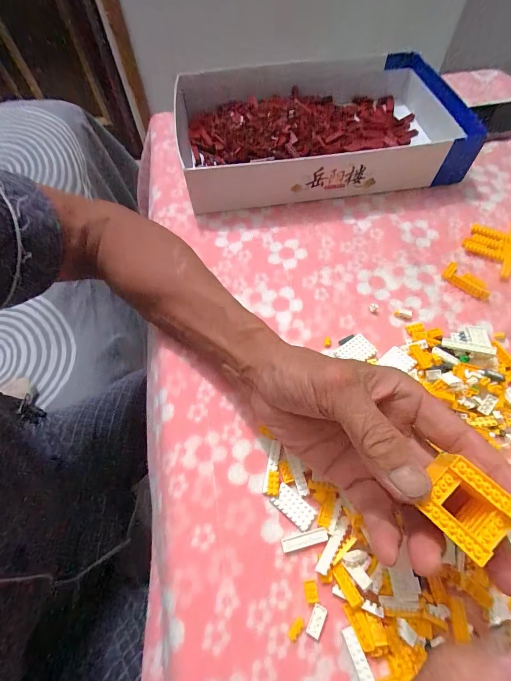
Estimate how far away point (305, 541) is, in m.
0.215
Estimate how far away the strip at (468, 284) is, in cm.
32.6
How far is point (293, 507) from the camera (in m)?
0.224
